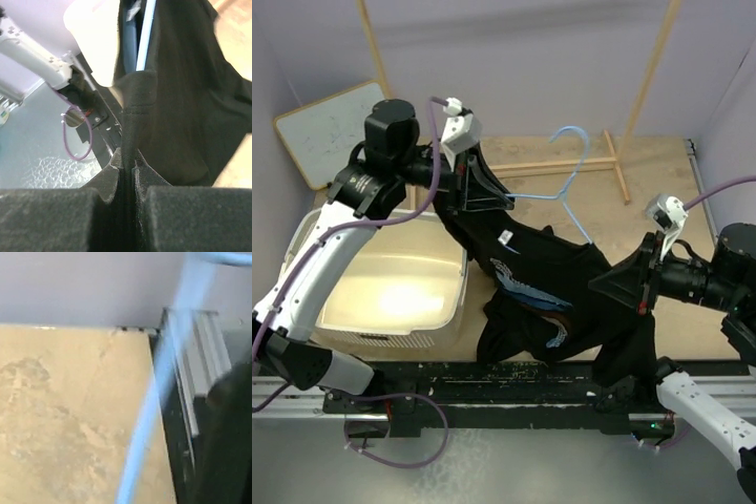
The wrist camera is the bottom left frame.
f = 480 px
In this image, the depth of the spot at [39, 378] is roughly 72 cm.
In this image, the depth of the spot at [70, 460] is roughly 63 cm.
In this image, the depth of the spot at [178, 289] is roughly 82 cm.
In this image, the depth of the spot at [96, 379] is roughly 74 cm.
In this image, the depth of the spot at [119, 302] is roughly 83 cm.
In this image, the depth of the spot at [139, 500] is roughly 60 cm.
